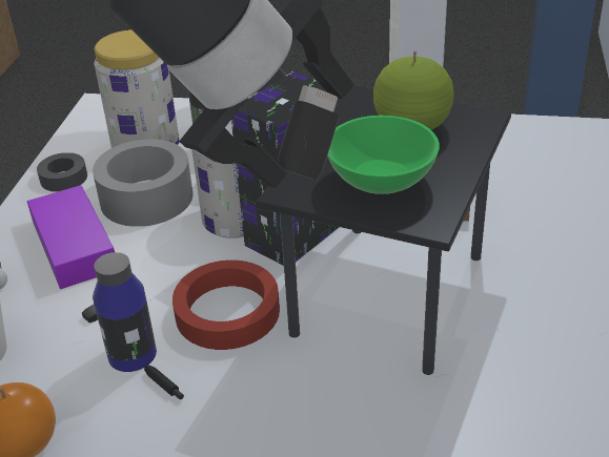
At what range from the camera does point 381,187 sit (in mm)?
696

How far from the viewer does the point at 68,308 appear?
0.880 m

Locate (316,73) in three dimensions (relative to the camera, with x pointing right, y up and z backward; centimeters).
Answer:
(0.7, 9.1, -51.2)

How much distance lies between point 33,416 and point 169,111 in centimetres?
46.4

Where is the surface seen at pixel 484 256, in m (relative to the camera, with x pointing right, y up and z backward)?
(0.188, -0.030, -0.914)

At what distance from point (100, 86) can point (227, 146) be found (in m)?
0.600

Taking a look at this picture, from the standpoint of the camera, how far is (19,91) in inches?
107.89

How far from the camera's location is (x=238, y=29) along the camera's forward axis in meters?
0.444

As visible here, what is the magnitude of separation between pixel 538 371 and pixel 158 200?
442 mm

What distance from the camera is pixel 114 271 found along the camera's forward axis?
74.9cm

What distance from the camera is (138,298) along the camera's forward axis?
2.523 ft

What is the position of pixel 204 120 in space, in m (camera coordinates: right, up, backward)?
(-0.055, 0.059, -0.481)

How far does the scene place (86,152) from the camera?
3.634 feet

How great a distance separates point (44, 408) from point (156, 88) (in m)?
0.440

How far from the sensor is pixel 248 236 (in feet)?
3.054

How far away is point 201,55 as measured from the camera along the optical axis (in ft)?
1.467
